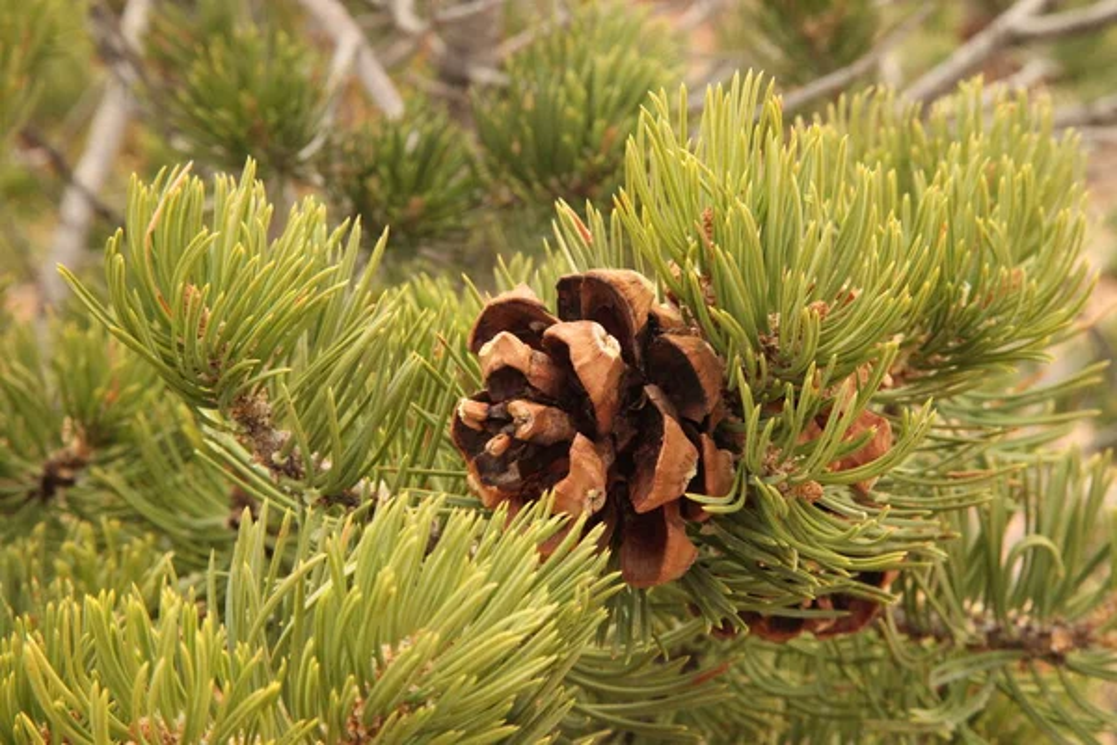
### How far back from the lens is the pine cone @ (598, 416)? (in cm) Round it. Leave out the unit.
31

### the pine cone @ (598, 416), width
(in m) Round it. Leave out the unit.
0.06

